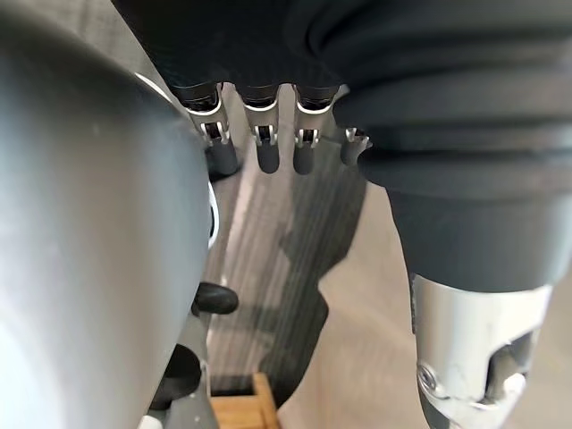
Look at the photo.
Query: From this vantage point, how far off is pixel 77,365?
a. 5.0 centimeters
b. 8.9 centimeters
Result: b
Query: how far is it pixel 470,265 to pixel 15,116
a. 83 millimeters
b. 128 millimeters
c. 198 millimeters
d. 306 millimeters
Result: b
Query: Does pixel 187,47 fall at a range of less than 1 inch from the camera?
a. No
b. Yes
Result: a
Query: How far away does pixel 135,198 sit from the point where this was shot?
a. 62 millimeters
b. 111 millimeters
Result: b
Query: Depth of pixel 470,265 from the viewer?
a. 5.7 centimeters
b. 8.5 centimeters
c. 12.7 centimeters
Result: a
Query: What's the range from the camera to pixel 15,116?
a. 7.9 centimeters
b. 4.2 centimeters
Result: a
